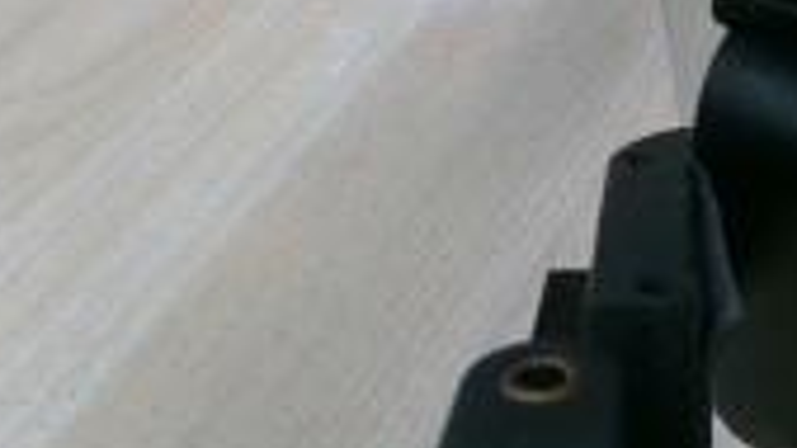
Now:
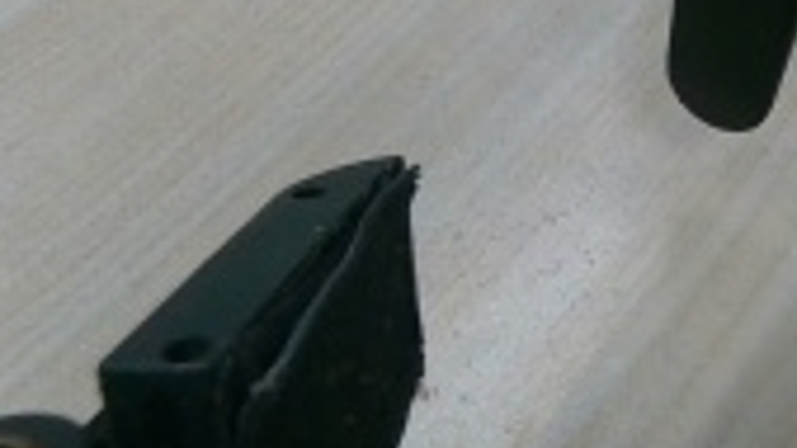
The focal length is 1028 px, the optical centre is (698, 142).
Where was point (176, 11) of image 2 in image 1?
[201, 424]
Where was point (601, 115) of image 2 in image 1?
out of view
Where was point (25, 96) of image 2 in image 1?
out of view
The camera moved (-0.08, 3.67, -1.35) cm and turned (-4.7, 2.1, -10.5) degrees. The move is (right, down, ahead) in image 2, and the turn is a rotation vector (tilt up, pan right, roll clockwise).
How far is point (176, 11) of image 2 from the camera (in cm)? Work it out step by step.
Match in image 1: (201, 424)
Lens distortion: small
With the camera's turn undone = (201, 424) rotated by (4.7, -2.1, 10.5) degrees = (126, 242)
Disparity in y = 242 - 11 = 231 px
Pixels from centre = 242 - 142 = 100 px
Depth = (focal length * move down - pixels from centre * move ahead) / disparity = (1028 * 3.67 - 100 * (-1.35)) / 231 = (3772.76 - (-135)) / 231 = 3907.76 / 231 = 16.9 cm
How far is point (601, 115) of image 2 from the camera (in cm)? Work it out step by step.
Match in image 1: out of view, so can't triangulate
Depth: about 16.3 cm
